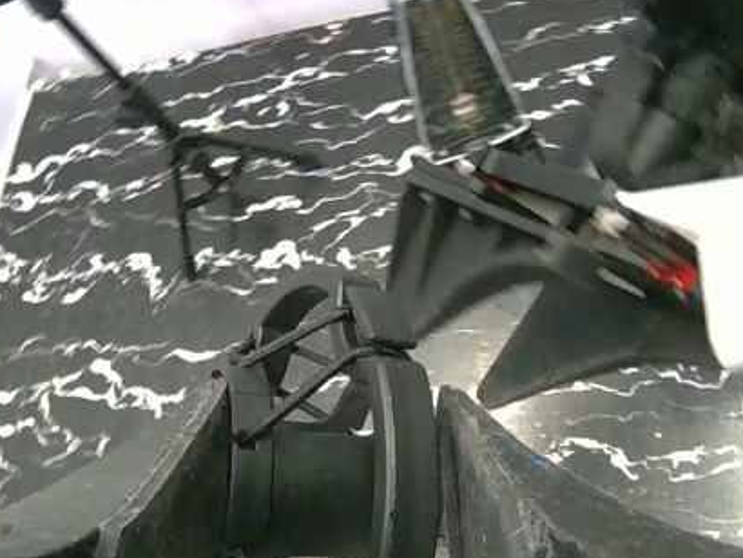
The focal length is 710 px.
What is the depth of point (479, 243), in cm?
25.2
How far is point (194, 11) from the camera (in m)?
0.76
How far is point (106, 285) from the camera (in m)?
0.69
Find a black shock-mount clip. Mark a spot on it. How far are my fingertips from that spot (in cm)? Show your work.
Where the fingertips would meet: at (334, 402), depth ≈ 14.9 cm
Black shock-mount clip: at (334, 482), depth ≈ 13.2 cm
Ahead = object depth - fingertip depth = 13.2 - 14.9 = -1.7 cm
Right of the fingertips ≈ 0.0 cm
Down from the fingertips ≈ 1.3 cm
Distance = sqrt(ahead^2 + right^2 + down^2) = sqrt((-1.7)^2 + 0.0^2 + 1.3^2) = 2.1 cm
